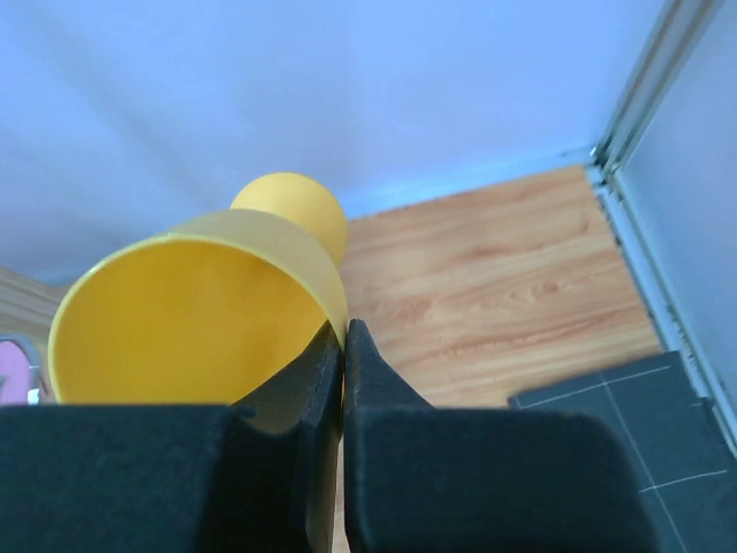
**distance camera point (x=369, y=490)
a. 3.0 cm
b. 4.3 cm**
a

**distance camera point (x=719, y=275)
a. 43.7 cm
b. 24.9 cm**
a

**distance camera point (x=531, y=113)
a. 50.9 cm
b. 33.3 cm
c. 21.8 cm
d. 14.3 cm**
a

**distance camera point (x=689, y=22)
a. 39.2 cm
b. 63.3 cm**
a

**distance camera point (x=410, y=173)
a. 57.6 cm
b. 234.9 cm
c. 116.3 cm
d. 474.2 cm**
a

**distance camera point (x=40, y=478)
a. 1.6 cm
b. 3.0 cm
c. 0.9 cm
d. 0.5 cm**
b

